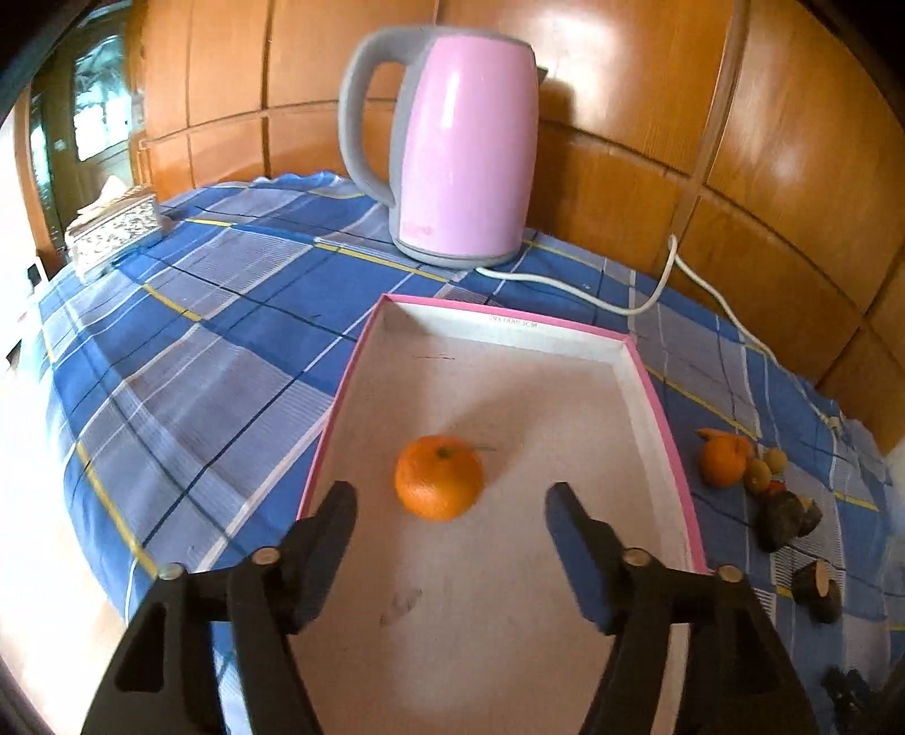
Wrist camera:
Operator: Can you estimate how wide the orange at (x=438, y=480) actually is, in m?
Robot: 0.039
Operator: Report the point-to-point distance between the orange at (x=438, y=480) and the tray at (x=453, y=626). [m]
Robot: 0.066
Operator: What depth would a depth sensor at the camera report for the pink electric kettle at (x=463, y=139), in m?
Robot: 0.234
